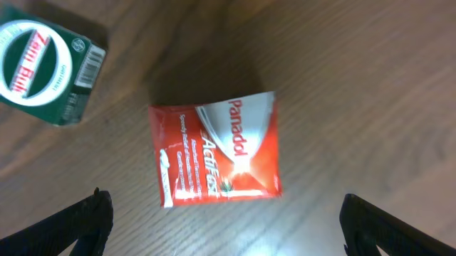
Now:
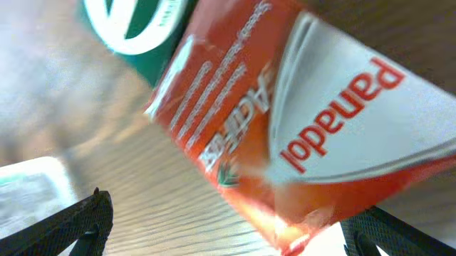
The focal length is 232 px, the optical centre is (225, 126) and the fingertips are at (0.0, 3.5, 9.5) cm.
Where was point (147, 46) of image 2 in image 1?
[43, 101]
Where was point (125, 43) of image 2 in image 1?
[25, 100]
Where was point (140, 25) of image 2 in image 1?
[38, 90]
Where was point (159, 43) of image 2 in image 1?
[53, 100]
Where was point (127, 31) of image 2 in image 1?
[27, 94]
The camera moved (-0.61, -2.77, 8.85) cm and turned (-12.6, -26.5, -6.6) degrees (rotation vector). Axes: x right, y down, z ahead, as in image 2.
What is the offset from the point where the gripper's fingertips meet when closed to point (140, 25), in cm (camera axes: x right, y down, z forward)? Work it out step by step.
In image 1: (38, 90)
Lens distortion: small, but the parallax is too slight for a reliable depth
Depth by eye ~ 9.3 cm
Right of the camera = (x - centre x) * depth / focal length = (140 - 225) * 9.3 / 232 = -3.4 cm
Down from the camera = (y - centre y) * depth / focal length = (25 - 126) * 9.3 / 232 = -4.0 cm
Offset = (right, down, depth) - fingertips = (-3.4, -4.0, 9.3) - (0.0, 3.5, 9.5) = (-3.4, -7.5, -0.2) cm
Between the fingers? no
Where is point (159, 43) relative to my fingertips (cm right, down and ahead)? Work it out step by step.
In image 1: (53, 100)
Lens distortion: small, but the parallax is too slight for a reliable depth
Depth by eye ~ 9.2 cm
Right of the camera = (x - centre x) * depth / focal length = (159 - 225) * 9.2 / 232 = -2.6 cm
Down from the camera = (y - centre y) * depth / focal length = (43 - 126) * 9.2 / 232 = -3.3 cm
Offset = (right, down, depth) - fingertips = (-2.6, -3.3, 9.2) - (0.0, 3.5, 9.5) = (-2.6, -6.8, -0.3) cm
Between the fingers? no
